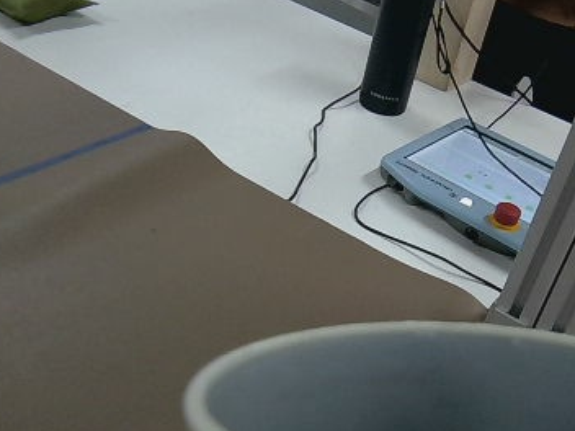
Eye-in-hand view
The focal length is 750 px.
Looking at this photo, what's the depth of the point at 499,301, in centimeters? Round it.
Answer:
52 centimeters
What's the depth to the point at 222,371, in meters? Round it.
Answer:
0.13 meters
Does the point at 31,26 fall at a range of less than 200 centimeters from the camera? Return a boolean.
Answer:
true
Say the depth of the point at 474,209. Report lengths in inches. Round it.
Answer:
33 inches
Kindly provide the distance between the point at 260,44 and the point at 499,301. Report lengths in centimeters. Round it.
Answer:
80 centimeters
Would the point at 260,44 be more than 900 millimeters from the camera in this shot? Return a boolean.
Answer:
true
